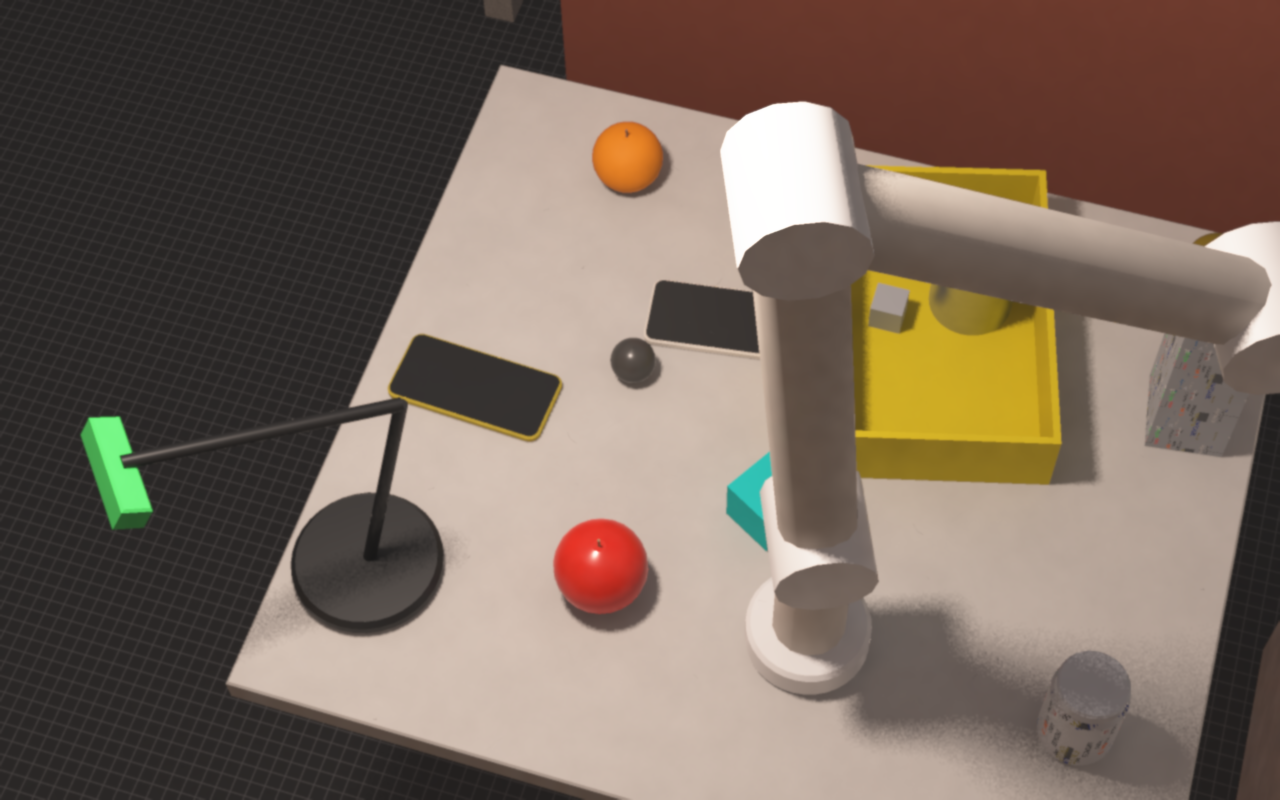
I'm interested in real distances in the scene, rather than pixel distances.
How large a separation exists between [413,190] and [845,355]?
1839mm

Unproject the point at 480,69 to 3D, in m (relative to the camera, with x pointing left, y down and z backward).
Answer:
(0.247, -0.512, -3.298)

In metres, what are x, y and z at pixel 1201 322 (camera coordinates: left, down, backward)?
(-0.377, -0.052, -1.429)

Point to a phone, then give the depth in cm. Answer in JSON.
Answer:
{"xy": [475, 387], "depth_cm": 199.1}

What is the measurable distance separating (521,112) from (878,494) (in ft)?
1.833

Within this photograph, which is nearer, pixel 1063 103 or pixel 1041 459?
pixel 1041 459

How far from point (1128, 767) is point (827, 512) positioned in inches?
15.99

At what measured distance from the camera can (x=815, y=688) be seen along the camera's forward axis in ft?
5.968

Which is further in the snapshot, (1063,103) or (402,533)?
(1063,103)

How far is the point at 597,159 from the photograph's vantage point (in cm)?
207.8

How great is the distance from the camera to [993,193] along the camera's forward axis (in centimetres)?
205.0

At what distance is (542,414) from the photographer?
6.477ft

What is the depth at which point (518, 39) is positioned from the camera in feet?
10.918

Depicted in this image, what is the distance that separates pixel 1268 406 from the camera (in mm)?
2960

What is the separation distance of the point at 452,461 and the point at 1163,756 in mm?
681

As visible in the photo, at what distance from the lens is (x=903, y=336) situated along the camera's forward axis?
2017 mm

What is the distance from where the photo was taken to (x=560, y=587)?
1.844 m

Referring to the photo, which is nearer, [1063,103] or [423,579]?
[423,579]

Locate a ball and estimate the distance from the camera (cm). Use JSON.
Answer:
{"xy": [633, 360], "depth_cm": 196.6}
